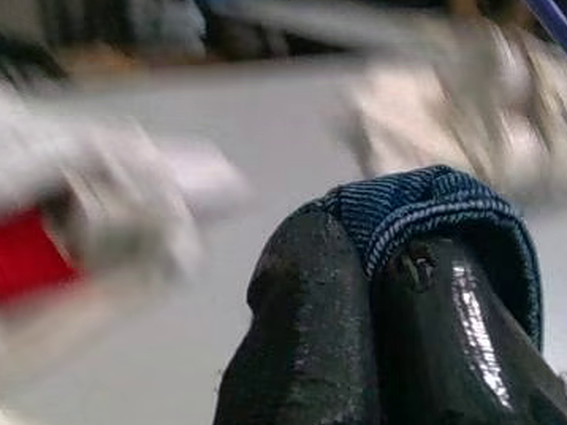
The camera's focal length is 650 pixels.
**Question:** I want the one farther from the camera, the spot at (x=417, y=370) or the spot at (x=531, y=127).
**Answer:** spot at (x=531, y=127)

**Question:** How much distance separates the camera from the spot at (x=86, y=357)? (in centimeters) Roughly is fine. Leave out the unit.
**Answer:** 31

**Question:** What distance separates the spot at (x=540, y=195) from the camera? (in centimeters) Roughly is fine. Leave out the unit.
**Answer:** 50

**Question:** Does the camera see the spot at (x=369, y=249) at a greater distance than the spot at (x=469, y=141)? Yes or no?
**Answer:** no

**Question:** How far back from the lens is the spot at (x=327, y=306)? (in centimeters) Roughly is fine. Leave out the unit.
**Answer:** 7

